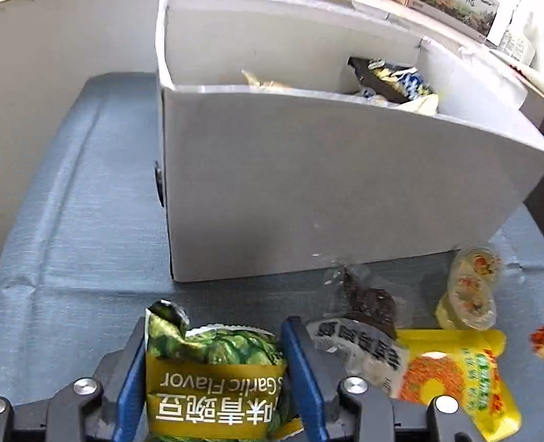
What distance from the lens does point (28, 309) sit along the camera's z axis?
139 millimetres

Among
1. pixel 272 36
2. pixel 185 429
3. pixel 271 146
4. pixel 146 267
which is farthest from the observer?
pixel 272 36

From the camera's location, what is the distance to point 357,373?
145 millimetres

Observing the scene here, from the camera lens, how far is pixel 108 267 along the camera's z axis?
0.561 ft

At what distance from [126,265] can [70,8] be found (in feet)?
1.05

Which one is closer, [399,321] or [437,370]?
[437,370]

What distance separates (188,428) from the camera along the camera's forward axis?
79 millimetres

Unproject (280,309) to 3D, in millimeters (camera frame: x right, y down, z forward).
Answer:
(5, 50, 179)

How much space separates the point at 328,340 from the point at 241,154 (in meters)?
0.10

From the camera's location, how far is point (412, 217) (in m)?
0.18

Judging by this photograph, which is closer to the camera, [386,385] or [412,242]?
[386,385]

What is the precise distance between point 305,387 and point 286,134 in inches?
3.29

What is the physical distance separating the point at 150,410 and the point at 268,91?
0.11 metres

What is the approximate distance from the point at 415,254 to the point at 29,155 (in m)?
0.53

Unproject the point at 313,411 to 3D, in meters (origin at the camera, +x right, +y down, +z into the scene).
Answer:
(0.012, 0.049, 0.072)

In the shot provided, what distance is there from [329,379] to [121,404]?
5.6 cm

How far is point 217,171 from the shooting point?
0.389 ft

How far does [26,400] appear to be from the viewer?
10.8 centimetres

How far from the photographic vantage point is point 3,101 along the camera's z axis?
0.31m

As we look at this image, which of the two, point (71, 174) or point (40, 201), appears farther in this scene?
point (71, 174)

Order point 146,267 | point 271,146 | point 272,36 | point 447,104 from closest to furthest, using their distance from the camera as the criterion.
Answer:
point 271,146
point 146,267
point 272,36
point 447,104

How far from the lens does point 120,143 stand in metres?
0.25

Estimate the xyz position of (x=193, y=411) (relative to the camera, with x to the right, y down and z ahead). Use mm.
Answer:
(-22, 56, 81)
